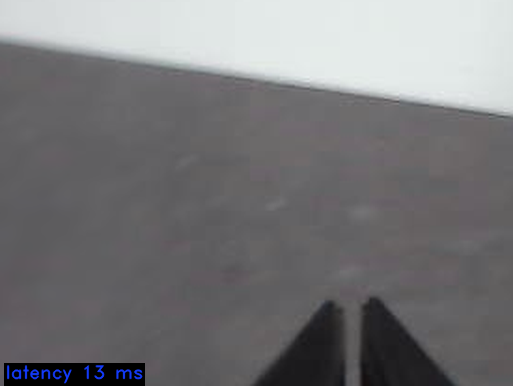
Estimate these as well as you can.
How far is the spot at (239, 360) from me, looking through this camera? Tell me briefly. Maybe 0.485 metres.
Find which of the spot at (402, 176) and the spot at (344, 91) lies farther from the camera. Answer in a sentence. The spot at (344, 91) lies farther out.
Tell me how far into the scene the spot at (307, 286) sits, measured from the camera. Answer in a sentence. It's 0.545 metres away.
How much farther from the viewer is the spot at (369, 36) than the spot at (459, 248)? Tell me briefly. 0.141 metres, approximately.
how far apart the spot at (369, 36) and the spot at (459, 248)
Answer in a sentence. That's roughly 0.234 metres.
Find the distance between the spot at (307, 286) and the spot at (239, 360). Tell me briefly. Best guess: 0.080 metres.
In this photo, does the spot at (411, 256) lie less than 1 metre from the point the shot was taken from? Yes
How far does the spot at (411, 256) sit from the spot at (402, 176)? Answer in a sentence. My estimate is 0.104 metres.
